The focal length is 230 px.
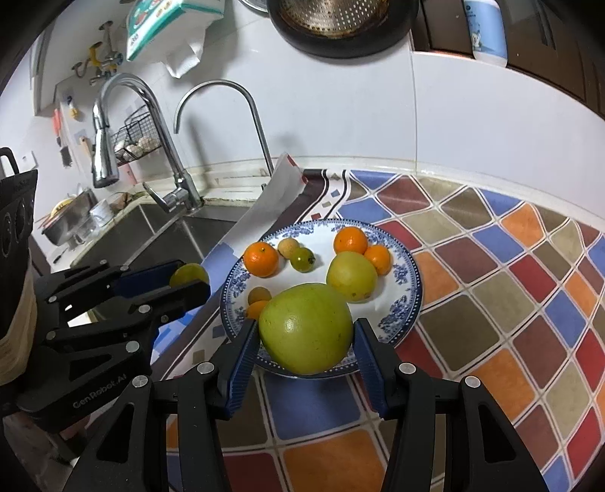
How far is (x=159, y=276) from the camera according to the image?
5.73 inches

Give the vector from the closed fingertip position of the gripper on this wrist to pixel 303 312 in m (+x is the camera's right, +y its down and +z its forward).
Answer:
(-0.002, -0.012, -0.021)

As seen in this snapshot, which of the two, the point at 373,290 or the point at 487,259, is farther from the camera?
the point at 487,259

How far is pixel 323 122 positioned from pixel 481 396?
0.418 metres

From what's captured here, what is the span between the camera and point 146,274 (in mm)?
137

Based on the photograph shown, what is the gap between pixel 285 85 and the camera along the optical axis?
1.073ft

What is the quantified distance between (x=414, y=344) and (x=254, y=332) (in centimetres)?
15.2

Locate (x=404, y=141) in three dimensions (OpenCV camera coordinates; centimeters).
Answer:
(15.9, -19.2, 31.8)

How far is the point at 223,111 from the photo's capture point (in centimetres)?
41.3

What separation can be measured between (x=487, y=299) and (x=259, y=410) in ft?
0.838

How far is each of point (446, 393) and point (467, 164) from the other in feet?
1.201

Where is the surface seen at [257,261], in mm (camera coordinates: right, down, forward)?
(-55, 1, 263)

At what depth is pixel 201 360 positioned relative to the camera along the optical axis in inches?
8.34

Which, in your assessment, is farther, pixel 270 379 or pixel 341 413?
pixel 270 379

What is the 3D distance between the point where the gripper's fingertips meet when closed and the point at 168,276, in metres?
0.108

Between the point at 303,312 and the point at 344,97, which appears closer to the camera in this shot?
the point at 303,312

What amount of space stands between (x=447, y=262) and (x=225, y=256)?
305 mm

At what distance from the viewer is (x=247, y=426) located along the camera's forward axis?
157mm

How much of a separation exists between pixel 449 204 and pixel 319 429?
351 mm

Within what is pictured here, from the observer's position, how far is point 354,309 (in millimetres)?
226

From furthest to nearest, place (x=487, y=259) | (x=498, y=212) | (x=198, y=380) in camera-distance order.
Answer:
(x=498, y=212) > (x=487, y=259) > (x=198, y=380)

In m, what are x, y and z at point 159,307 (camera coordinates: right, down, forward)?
(-0.082, 0.026, 0.110)

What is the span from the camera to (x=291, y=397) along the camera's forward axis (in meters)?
0.173

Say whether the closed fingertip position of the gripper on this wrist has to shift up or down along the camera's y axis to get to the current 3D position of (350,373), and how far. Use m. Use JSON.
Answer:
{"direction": "down", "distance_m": 0.053}

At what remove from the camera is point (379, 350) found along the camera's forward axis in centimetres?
8.9

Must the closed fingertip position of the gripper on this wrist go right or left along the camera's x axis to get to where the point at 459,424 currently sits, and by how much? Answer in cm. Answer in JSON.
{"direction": "right", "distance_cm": 4.9}

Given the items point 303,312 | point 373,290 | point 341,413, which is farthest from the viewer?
point 373,290
